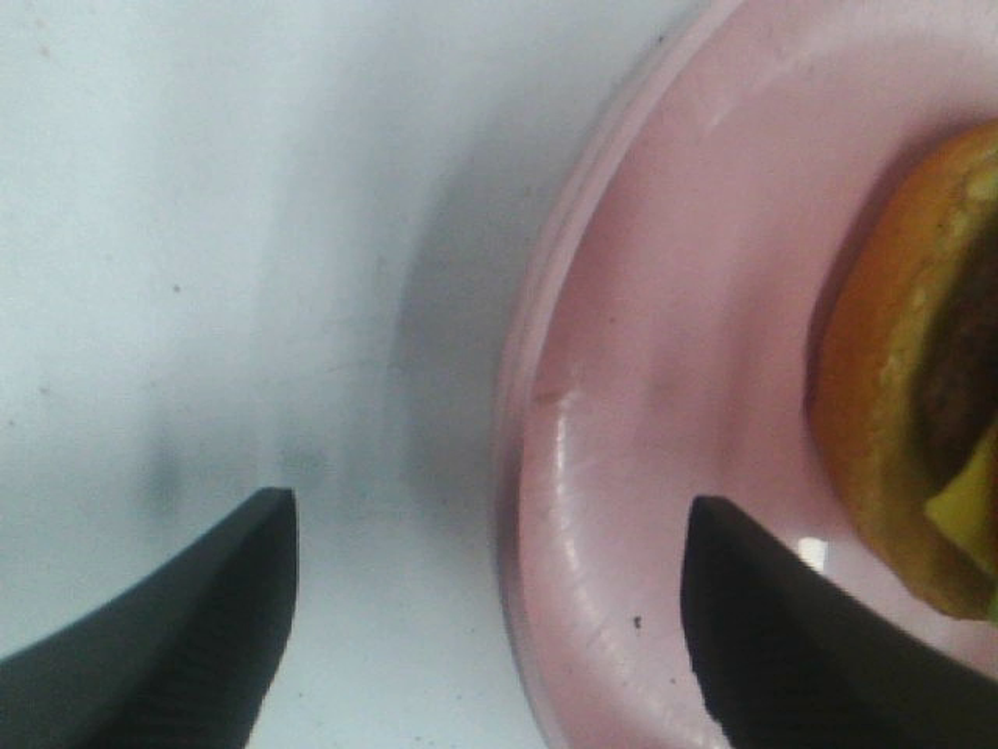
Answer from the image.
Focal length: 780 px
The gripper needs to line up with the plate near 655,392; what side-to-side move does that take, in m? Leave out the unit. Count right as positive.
0.029
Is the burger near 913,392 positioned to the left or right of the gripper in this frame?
right
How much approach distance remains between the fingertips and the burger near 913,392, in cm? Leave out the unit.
2.0
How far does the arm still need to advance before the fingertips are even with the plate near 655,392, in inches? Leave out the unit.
1.2
